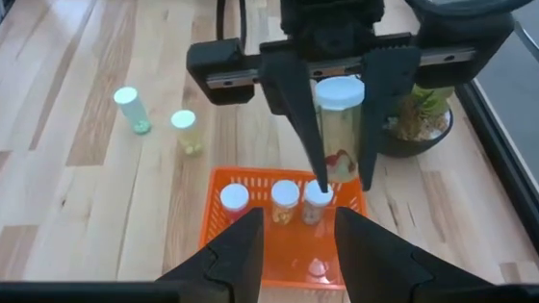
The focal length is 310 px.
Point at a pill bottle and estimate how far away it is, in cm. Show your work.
Pixel: (285, 189)
Edges: (273, 202), (297, 202)
Size in the image = 297 − 273 = 24 px
Actual size ≈ 2.2 cm
Depth = focal length × actual size ÷ size in the image = 310 × 2.2 ÷ 24 = 28.4 cm
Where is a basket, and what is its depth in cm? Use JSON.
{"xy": [300, 254], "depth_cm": 32.7}
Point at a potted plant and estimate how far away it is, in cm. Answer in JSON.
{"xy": [416, 128], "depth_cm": 33.2}
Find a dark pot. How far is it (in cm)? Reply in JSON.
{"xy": [397, 148], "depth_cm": 36.3}
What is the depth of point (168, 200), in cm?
35.8
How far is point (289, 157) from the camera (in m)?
0.394
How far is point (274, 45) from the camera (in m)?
0.187
